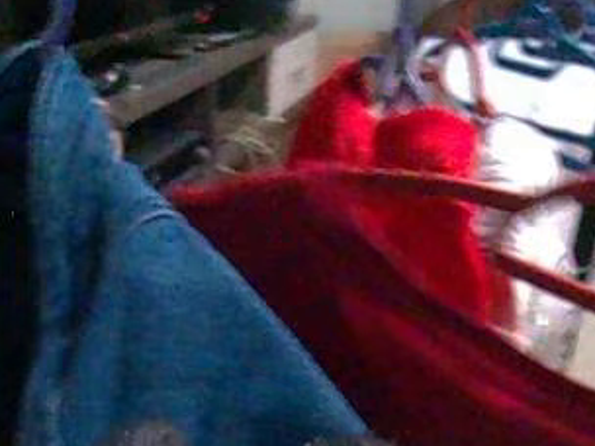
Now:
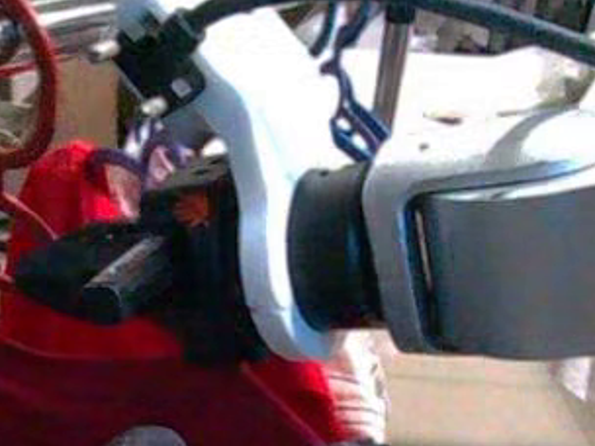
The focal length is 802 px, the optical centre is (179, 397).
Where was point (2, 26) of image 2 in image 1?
out of view
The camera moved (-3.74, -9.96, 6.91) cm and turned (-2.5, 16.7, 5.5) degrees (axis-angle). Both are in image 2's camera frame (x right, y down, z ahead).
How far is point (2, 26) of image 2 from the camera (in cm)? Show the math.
Match in image 1: out of view, so can't triangulate
Estimated depth: about 23.0 cm
